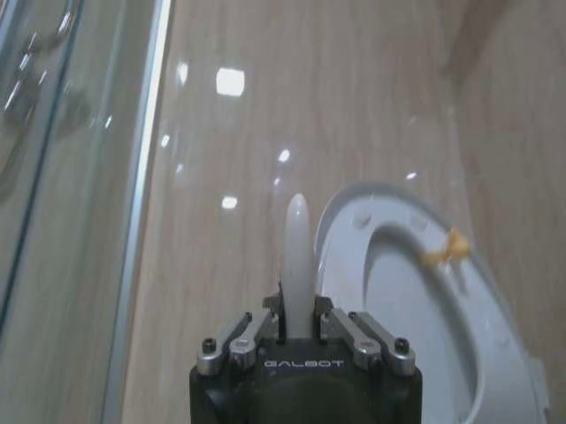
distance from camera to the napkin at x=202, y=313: not visible
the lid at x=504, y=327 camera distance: 528mm
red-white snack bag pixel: not visible
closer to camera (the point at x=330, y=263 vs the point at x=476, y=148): the point at x=330, y=263
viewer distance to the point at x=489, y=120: 986mm
